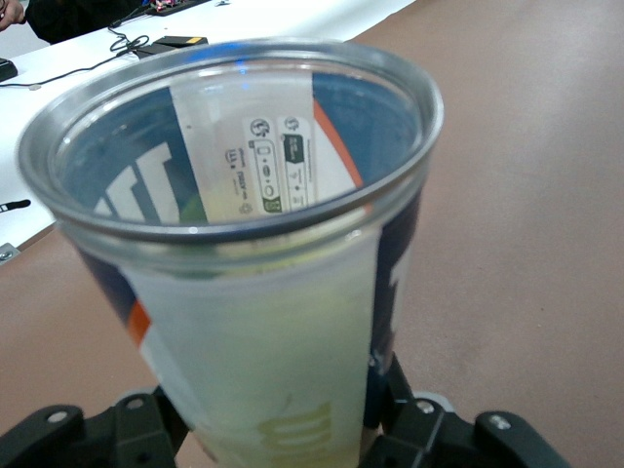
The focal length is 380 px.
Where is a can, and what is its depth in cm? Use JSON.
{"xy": [263, 292], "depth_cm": 7.0}
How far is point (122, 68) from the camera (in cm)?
12.0
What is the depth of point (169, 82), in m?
0.128
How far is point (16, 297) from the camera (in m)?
0.304
